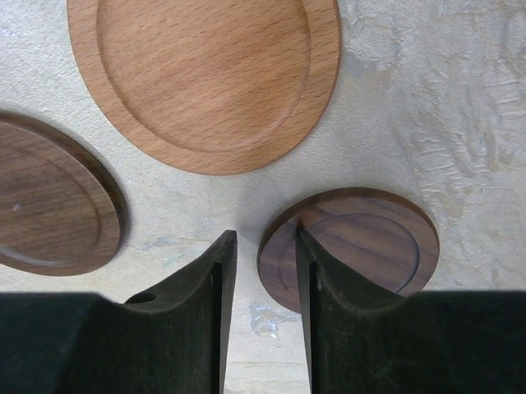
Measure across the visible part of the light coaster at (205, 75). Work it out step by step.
Physical size ≈ 8.7 cm
Edges: (87, 87), (334, 87)
Size in pixels = 334 - 87 = 247 px
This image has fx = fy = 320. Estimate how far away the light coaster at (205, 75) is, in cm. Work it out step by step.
Distance = focal length × physical size / size in pixels = 320 × 8.7 / 247 = 11.3 cm
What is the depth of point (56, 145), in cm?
12.7
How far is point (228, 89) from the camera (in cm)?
11.4
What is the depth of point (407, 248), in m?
0.15
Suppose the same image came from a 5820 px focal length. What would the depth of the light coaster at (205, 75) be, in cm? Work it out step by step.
Distance = focal length × physical size / size in pixels = 5820 × 8.7 / 247 = 205.0 cm
